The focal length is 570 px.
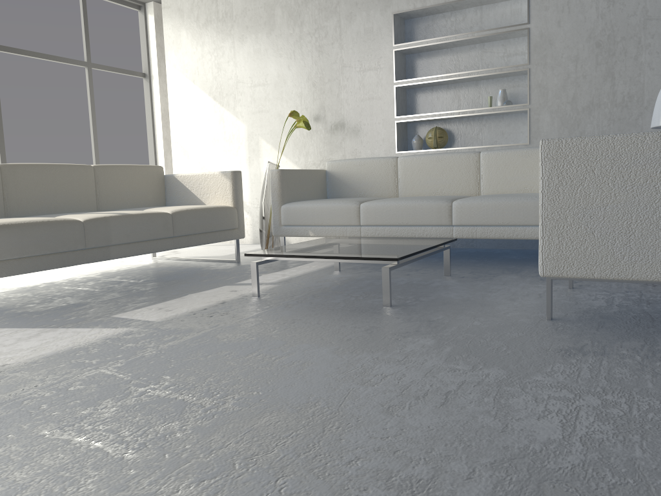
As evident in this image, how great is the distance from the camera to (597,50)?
3471mm

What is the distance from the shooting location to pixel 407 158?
12.8 ft

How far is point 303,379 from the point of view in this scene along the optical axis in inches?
56.0

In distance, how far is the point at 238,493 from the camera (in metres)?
0.90

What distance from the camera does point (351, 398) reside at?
4.22 ft

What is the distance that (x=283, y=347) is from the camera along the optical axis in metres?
1.71

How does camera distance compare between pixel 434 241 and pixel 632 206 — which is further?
pixel 434 241

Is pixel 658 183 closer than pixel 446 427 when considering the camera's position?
No

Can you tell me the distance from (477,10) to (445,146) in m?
0.95

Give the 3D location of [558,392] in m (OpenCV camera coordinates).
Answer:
(0.51, 0.32, 1.27)

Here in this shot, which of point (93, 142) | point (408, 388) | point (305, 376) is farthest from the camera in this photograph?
point (93, 142)

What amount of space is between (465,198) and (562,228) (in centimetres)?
139

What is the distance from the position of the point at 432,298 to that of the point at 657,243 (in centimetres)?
89

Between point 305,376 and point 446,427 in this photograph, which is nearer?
point 446,427

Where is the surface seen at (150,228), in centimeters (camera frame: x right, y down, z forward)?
(-95, -10, 301)

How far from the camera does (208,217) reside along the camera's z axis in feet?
11.2

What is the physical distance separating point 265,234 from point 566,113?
2.18 metres

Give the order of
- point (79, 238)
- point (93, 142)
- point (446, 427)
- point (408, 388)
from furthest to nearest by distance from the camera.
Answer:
point (93, 142)
point (79, 238)
point (408, 388)
point (446, 427)

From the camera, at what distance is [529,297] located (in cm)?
228

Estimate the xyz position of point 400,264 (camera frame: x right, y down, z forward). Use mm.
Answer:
(281, 66, 2293)

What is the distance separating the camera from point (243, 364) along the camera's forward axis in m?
1.56

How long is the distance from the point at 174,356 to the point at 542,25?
10.3ft

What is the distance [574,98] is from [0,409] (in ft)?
11.3
